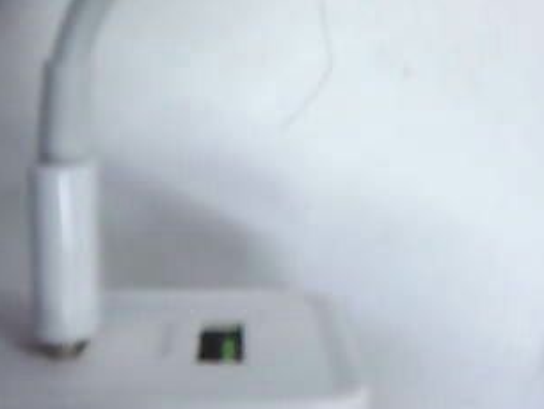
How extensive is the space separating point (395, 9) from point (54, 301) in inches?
2.65

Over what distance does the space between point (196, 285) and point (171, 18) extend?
3.8cm

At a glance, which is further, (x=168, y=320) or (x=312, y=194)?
(x=312, y=194)

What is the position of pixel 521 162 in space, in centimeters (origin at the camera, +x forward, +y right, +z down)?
(12.2, 3.7, -0.6)

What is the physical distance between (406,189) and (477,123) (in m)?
0.014

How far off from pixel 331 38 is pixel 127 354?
0.195ft

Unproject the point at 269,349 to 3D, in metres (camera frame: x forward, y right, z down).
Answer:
(0.081, 0.000, 0.014)

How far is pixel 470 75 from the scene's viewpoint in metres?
0.120

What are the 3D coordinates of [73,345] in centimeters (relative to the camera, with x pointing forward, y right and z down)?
(7.8, -1.9, 1.4)

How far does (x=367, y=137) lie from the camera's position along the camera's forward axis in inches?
4.68

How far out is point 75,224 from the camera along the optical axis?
8.1cm

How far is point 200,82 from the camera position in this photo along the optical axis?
0.375 ft

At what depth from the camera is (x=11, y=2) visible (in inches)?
4.29

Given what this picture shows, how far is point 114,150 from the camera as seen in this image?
4.46 inches

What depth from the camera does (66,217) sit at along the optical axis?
81 mm

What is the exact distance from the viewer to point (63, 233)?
8.0cm

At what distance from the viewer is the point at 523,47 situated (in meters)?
0.121

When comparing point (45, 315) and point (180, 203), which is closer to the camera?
point (45, 315)

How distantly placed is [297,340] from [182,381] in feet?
0.050

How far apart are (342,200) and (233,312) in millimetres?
34

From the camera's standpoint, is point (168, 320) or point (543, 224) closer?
point (168, 320)
